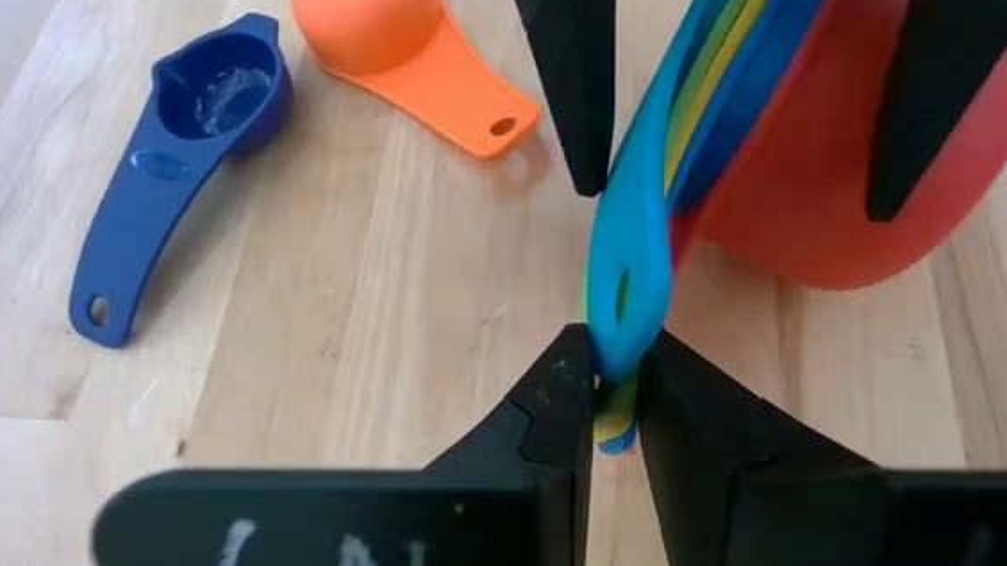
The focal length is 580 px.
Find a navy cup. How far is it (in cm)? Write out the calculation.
Pixel: (175, 156)
Edges: (68, 306), (272, 17)
Apparent size = √((272 − 68)² + (306 − 17)²) = 354 px
Actual size ≈ 12.8 cm
Depth = focal length × actual size / apparent size = 580 × 12.8 / 354 = 21.0 cm
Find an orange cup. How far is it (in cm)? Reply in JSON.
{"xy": [399, 22], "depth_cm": 22.2}
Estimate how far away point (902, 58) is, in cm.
9.8
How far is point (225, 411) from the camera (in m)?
0.188
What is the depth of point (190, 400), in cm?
19.1
